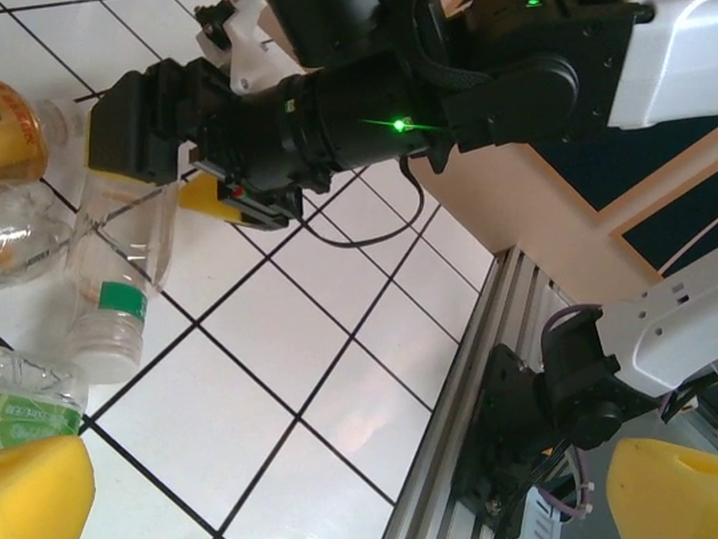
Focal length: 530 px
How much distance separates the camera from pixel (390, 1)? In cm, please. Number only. 23
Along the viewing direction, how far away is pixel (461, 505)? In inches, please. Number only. 17
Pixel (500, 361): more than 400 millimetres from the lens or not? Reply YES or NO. YES.
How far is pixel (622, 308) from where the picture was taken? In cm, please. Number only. 41
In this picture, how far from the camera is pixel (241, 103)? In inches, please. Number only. 11
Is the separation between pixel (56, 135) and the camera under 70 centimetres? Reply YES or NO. YES.
